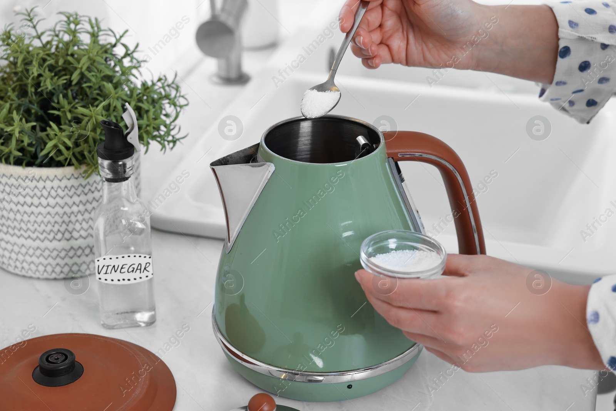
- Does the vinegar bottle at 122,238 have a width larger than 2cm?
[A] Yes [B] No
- A
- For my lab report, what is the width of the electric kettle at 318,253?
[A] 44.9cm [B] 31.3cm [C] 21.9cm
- C
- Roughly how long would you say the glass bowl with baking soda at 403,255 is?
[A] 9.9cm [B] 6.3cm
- B
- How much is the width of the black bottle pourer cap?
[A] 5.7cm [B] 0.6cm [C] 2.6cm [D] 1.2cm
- C
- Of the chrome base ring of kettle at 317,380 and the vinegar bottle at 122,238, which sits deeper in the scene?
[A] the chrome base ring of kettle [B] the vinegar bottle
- B
